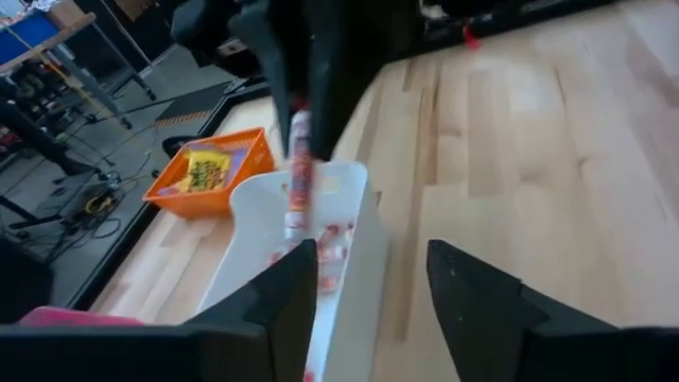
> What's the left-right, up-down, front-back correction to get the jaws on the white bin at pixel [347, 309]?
0.3 in left, 3.2 in down and 3.0 in forward
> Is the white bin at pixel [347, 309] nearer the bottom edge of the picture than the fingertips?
yes
